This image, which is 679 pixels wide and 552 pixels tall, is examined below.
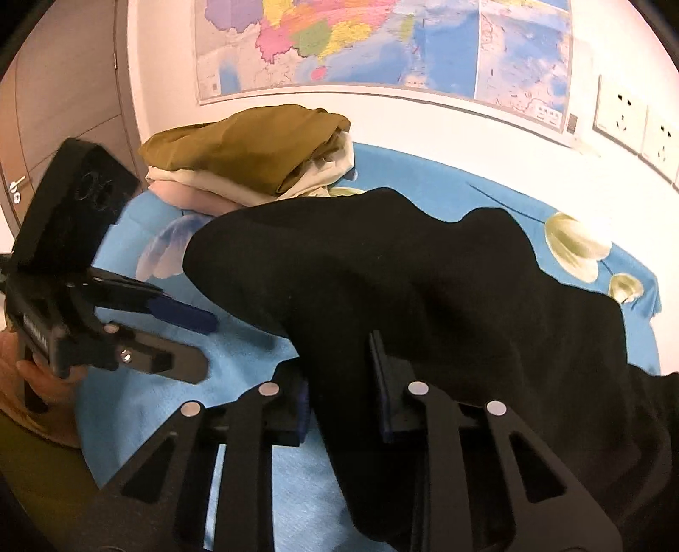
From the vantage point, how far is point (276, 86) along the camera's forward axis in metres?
0.441

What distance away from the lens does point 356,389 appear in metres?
0.094

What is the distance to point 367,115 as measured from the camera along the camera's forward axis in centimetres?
38.4

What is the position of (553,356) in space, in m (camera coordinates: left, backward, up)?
(-0.141, -0.126, -0.055)

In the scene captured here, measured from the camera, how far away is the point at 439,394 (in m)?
0.072

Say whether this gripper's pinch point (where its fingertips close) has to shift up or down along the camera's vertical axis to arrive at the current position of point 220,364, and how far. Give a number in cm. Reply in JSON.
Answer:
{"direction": "down", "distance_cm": 3.3}

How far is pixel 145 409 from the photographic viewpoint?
141mm

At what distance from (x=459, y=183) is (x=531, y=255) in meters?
0.206

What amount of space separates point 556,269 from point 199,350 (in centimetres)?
41.3

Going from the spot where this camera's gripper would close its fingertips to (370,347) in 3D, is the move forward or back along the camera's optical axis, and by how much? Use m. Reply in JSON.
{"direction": "back", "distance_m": 0.026}

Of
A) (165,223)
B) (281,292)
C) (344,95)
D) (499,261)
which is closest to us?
(281,292)

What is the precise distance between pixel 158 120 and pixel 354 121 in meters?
1.098

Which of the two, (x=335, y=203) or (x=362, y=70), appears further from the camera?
(x=362, y=70)

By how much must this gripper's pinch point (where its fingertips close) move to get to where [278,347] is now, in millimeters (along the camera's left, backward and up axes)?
(49, -61, -19)

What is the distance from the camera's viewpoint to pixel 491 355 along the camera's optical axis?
0.123 meters

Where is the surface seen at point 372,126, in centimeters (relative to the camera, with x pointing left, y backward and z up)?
(-5.2, -39.2, 24.9)

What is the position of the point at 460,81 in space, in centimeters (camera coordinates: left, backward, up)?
(-16.4, -26.3, 26.7)

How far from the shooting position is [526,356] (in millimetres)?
128

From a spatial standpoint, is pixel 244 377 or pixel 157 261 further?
pixel 157 261

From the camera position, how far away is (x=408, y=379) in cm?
8.3

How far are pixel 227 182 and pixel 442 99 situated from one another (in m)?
0.322

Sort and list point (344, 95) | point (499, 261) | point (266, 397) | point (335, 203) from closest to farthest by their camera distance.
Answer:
point (266, 397) → point (499, 261) → point (335, 203) → point (344, 95)

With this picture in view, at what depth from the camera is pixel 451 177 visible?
35.1cm

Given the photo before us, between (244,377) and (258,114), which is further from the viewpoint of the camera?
(258,114)

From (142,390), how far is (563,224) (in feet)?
1.707

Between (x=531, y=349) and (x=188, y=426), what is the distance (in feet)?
0.602

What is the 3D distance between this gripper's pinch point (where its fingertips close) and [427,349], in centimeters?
4.5
